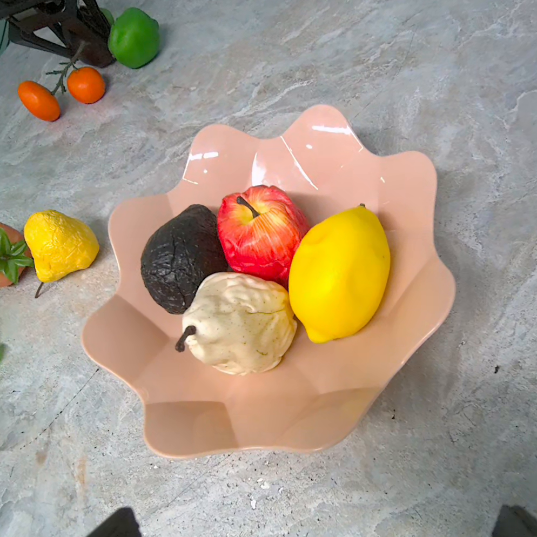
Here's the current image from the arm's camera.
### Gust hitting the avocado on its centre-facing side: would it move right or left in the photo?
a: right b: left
b: left

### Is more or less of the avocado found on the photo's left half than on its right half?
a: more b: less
a: more

